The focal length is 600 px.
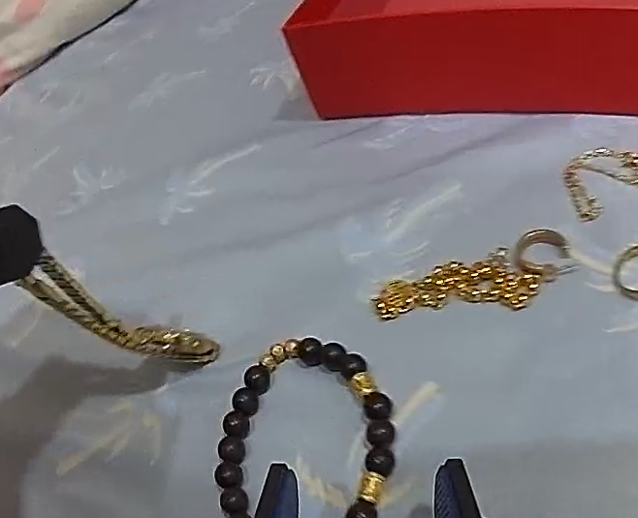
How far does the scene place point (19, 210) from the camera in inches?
5.54

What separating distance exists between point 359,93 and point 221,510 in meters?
0.178

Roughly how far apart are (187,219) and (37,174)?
158 mm

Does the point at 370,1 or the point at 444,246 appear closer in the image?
the point at 444,246

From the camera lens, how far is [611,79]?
20.3 cm

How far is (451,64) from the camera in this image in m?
0.226

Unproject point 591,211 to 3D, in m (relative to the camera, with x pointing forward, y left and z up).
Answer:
(0.185, -0.090, 0.018)

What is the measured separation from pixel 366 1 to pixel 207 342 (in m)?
0.219

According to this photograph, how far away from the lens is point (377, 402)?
0.519ft

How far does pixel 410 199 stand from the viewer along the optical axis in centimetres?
21.3

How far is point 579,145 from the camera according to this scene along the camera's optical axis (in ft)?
0.686

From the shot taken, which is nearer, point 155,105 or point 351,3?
point 351,3

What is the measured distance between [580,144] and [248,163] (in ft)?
0.463

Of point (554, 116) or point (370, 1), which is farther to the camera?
point (370, 1)

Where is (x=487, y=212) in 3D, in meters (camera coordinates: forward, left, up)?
(0.200, -0.057, 0.017)

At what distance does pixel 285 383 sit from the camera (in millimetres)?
179

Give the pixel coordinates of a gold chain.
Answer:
[457, 285]

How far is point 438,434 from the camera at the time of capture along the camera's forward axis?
15.1cm

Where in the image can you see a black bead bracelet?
[306,441]
